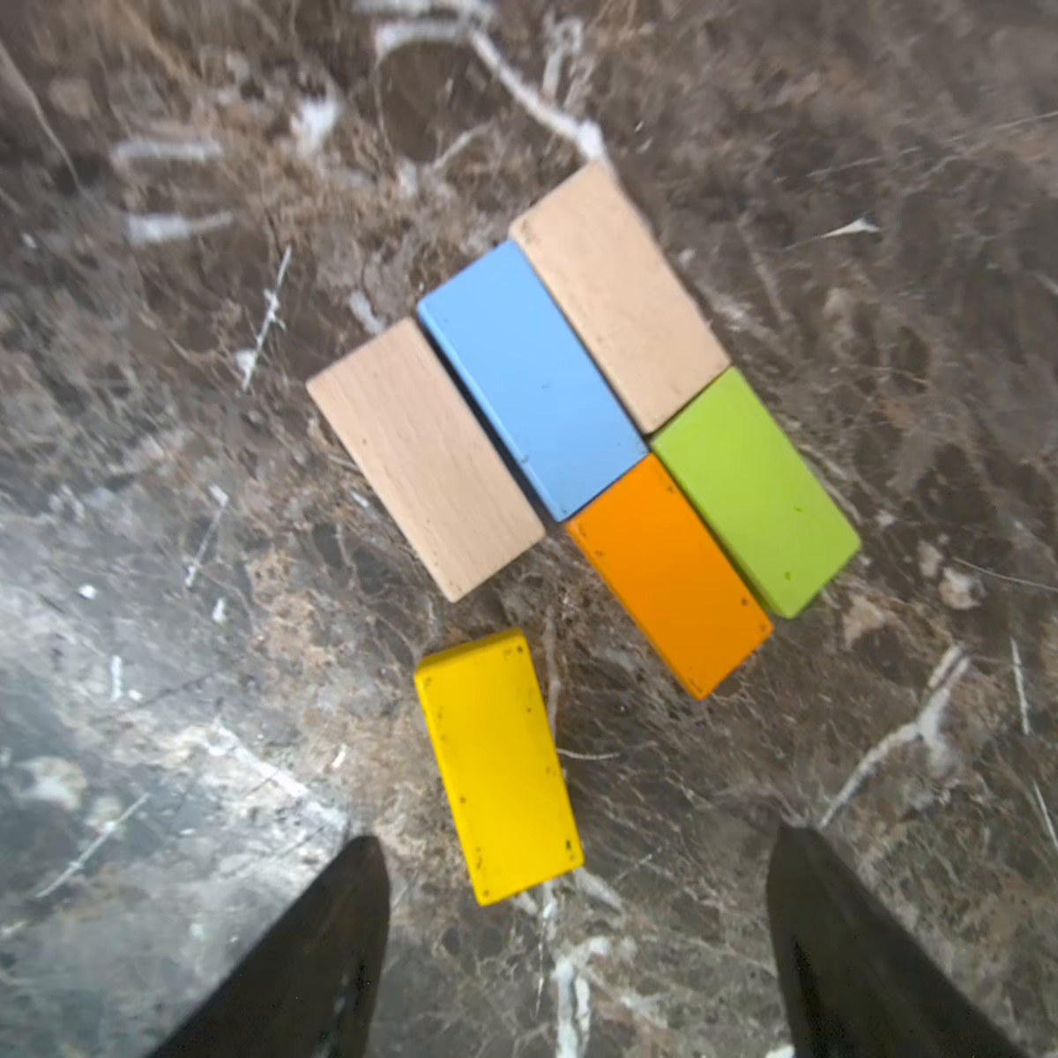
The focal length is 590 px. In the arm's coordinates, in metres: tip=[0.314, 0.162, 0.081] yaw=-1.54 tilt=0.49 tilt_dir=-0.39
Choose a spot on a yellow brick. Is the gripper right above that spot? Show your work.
Yellow brick: pixel (495, 766)
Where the gripper would land: (538, 733)
Error right in the picture ≈ -0.011 m
Error up in the picture ≈ -0.008 m
Picture right, in the arm's axes = (cos(yaw), sin(yaw)) = (cos(-1.54), sin(-1.54)) = (0.031, -1.000)
Picture up, in the arm's axes = (-sin(yaw), cos(yaw)) = (1.000, 0.031)
Move = error right × picture right + error up × picture up = -0.011 × (0.031, -1.000) + (-0.008) × (1.000, 0.031) = (-0.008, 0.011) m
Target = tip + move = (0.314, 0.162) + (-0.008, 0.011) = (0.306, 0.173) m
Distance to move = √((-0.008)² + 0.011²) = 0.014 m
Lined up (within 0.02 m)? 0.014 < 0.02, so yes
